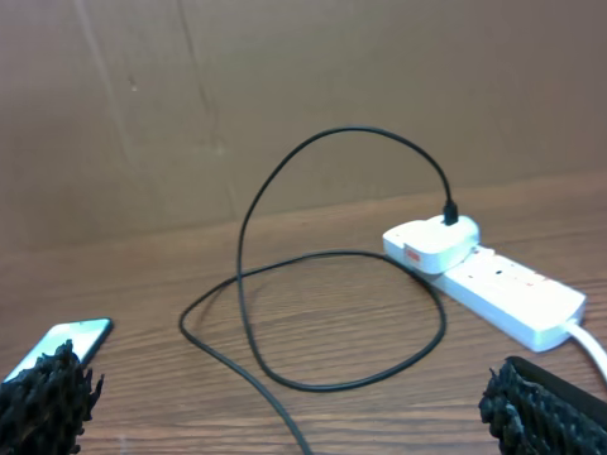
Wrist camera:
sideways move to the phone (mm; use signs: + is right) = -227
